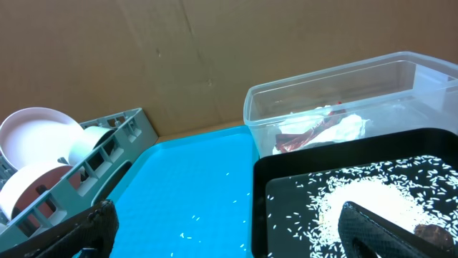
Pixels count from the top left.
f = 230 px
L/R offset to the black tray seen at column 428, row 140 from the tips, in inches?
right by 11.3 in

How far ahead, along the approach direction, is the black tray from the gripper fingers, in inches?
approx. 8.8 in

